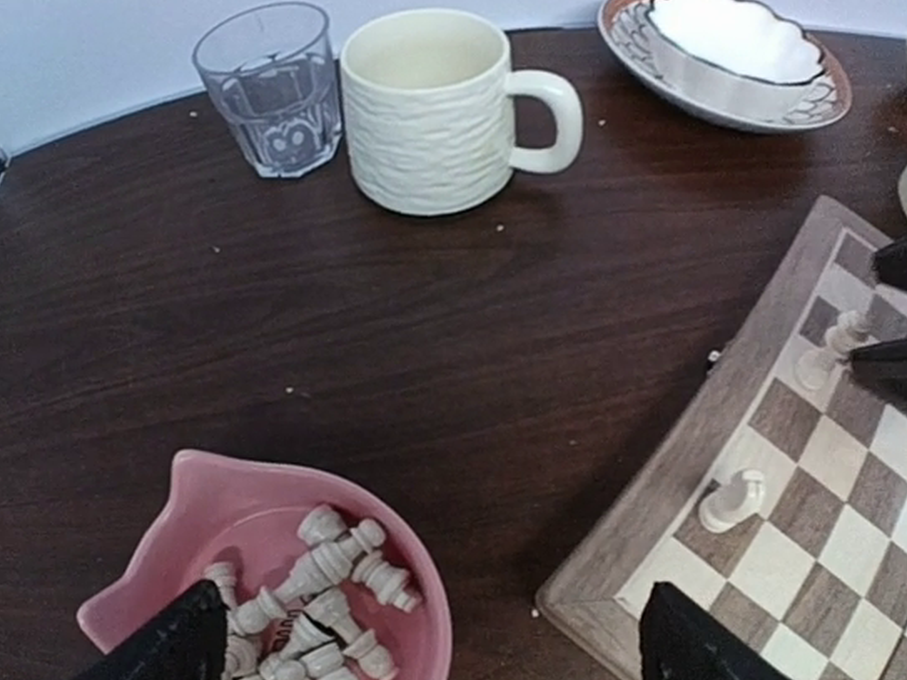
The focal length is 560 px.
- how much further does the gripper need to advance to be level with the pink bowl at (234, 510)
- 4.0 inches.
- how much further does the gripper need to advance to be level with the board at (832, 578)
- 2.1 inches.
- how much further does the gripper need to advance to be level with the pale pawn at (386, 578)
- 3.0 inches.
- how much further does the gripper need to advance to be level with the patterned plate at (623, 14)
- 15.4 inches.
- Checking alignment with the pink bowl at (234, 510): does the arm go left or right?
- Left.
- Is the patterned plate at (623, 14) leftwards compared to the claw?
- No.
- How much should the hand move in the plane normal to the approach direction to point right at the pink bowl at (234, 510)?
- Left: 3.3 inches, down: 2.8 inches.
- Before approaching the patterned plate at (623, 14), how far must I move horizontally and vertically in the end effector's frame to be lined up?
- Right: 5.9 inches, up: 6.1 inches.
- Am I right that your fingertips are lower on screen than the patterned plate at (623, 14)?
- Yes.
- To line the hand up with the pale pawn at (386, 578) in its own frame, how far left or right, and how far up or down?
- Left: 0.7 inches, down: 3.1 inches.
